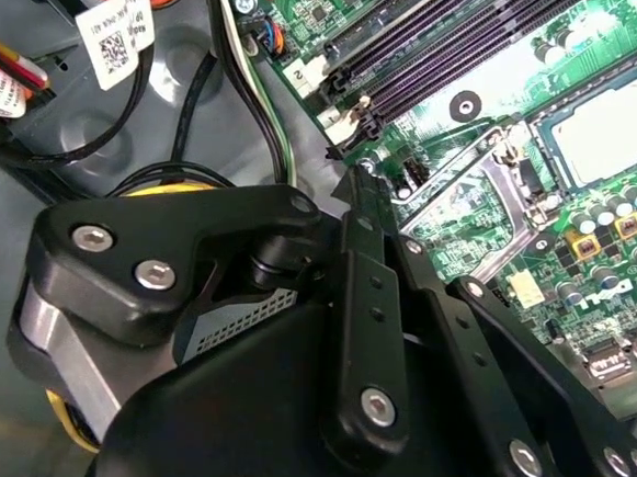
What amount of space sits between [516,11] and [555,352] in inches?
6.65

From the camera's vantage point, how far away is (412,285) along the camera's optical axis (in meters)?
0.11

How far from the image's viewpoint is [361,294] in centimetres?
8.8

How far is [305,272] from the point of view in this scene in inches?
4.44

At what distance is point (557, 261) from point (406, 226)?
7.5cm

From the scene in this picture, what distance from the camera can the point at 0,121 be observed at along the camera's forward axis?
11.1 centimetres

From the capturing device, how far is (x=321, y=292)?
99mm

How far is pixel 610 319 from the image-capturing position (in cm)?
21.5

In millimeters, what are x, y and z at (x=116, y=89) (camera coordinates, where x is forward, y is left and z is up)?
(168, 79, 59)

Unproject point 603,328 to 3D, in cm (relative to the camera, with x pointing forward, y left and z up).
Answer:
(21.9, -14.6, -4.6)

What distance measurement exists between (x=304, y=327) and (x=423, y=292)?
36 millimetres

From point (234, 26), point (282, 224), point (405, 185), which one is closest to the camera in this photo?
point (282, 224)

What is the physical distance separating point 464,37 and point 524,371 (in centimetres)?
10.6

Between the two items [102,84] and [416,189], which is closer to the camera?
[102,84]

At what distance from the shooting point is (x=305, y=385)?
0.07 m

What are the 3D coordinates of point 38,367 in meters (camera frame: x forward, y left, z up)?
(0.079, 0.050, -0.023)

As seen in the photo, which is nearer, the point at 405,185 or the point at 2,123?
the point at 2,123

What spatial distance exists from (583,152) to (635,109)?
22 millimetres

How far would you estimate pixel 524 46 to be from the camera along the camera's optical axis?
146mm

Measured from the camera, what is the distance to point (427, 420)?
0.249 feet

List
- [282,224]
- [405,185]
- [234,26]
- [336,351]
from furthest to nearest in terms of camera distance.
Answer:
[405,185]
[234,26]
[282,224]
[336,351]

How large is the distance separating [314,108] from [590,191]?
0.396 ft

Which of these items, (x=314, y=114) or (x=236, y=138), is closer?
(x=314, y=114)
